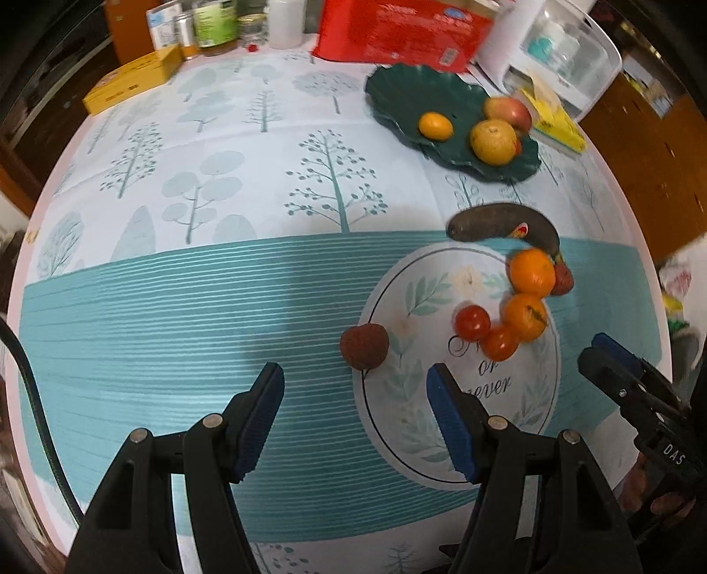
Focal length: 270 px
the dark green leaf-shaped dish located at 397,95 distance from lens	26.9 centimetres
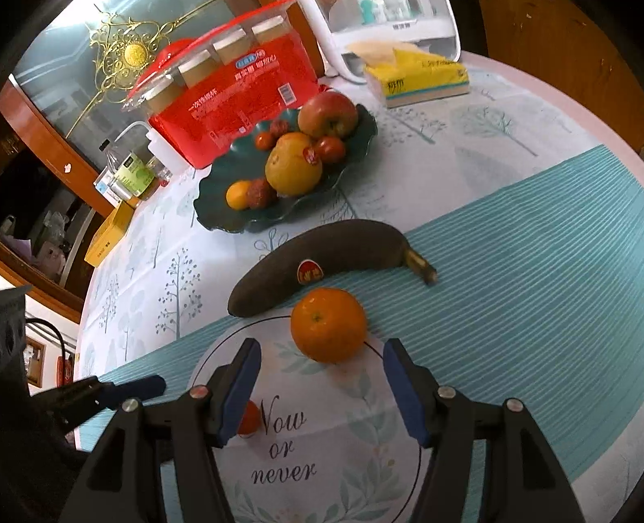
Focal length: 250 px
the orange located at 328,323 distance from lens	13.1 centimetres
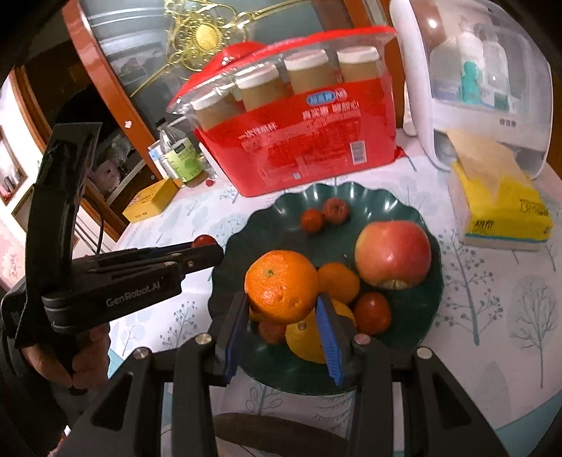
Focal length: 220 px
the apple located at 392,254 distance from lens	14.3 centimetres
